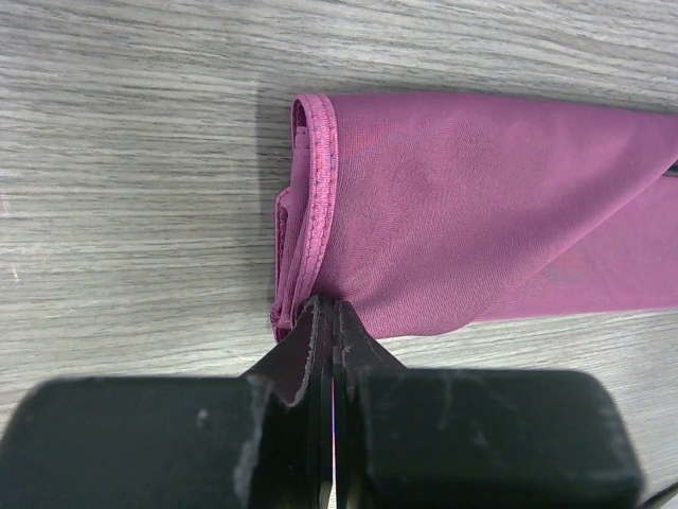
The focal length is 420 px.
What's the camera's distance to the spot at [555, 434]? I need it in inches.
1.2 inches
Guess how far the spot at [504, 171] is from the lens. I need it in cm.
14.7 centimetres
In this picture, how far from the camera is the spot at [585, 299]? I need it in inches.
7.8 inches
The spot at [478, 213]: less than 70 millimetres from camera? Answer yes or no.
no
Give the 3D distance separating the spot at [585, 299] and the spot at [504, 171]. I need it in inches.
3.7 inches
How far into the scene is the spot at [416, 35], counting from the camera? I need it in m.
0.129 metres
